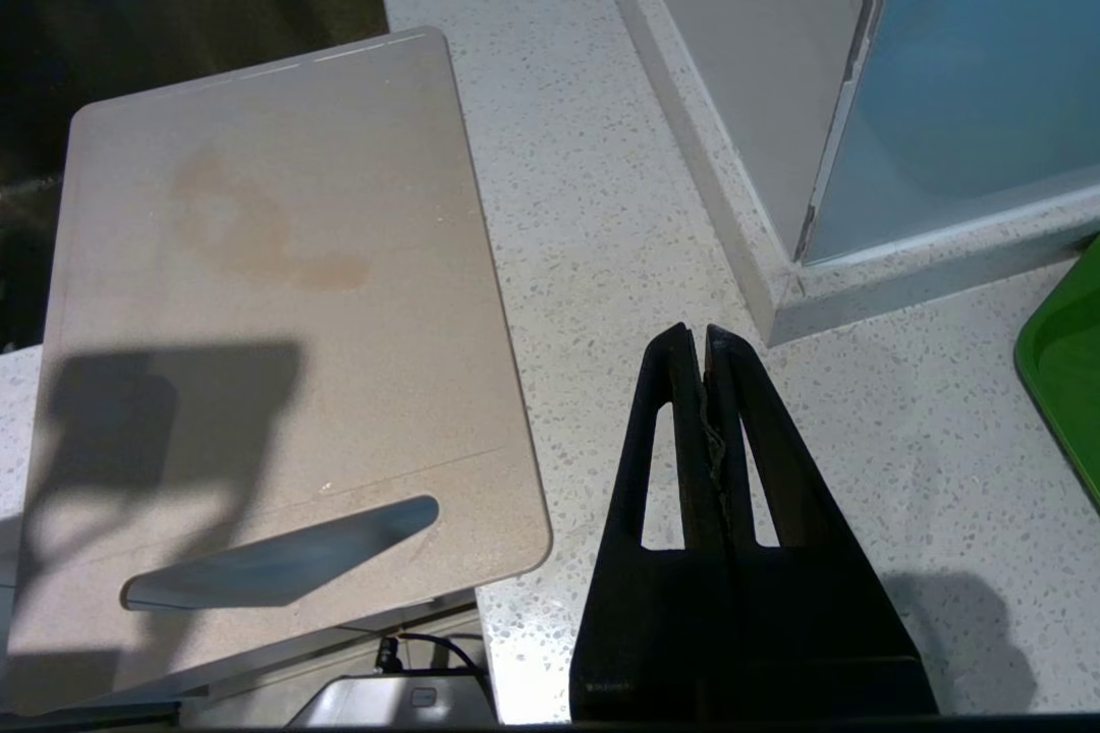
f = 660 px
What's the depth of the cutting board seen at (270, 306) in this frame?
39.7cm
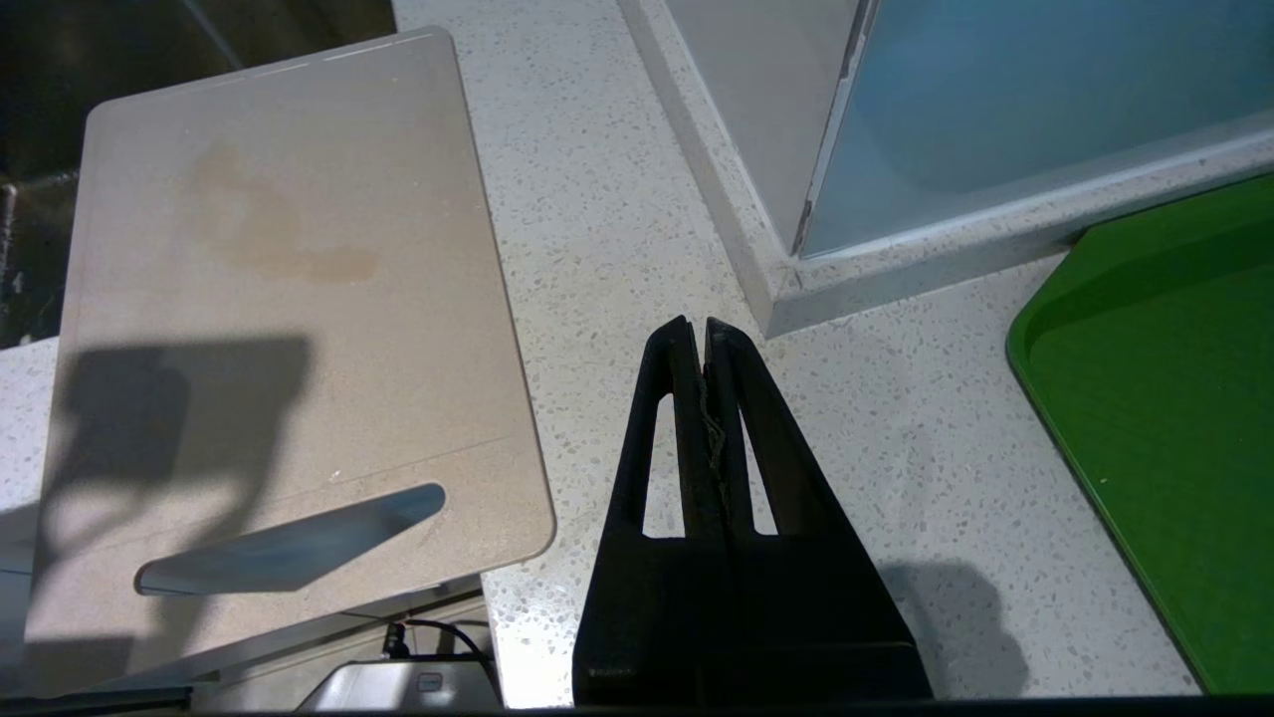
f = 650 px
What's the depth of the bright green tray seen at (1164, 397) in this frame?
34.2cm
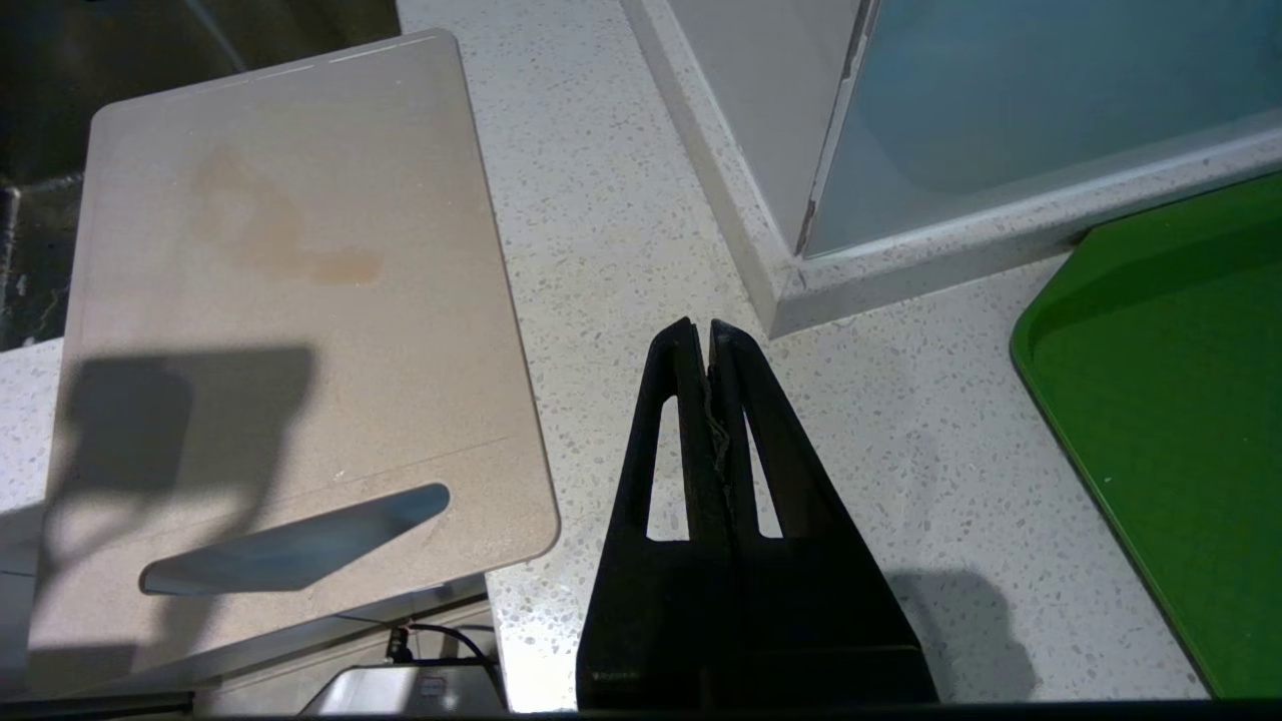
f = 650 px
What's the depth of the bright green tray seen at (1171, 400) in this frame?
34.4cm
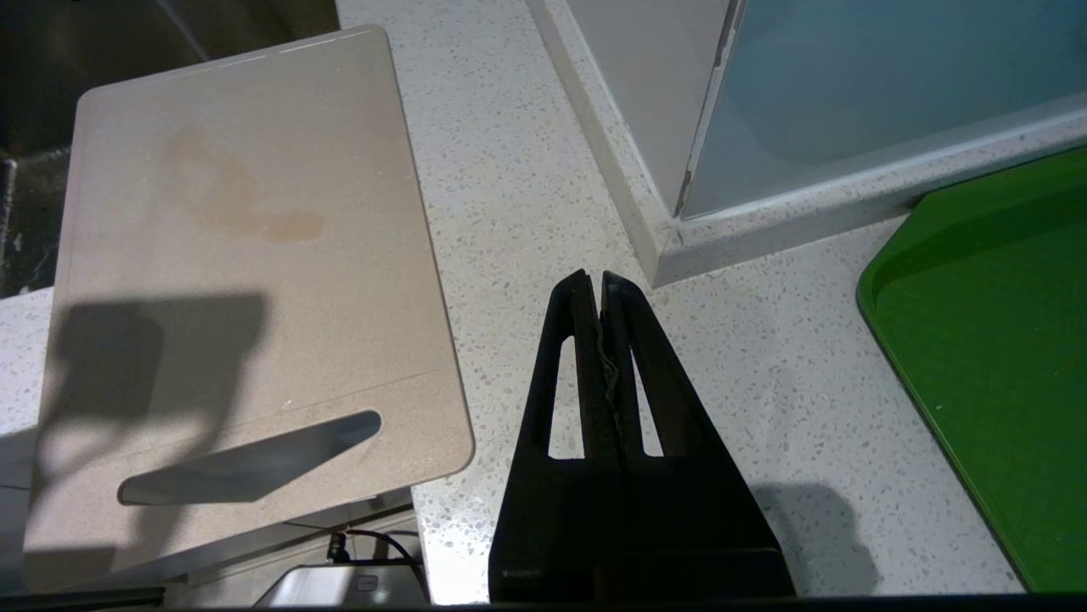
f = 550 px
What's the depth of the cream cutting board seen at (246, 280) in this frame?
39.1cm
